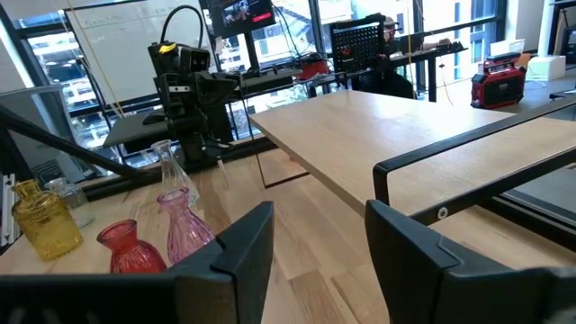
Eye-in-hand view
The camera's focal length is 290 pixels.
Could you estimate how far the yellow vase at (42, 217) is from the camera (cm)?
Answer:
Around 45.5cm.
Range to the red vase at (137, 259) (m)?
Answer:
0.295m, roughly.
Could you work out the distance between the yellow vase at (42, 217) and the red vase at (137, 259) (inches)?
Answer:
My estimate is 11.3in.
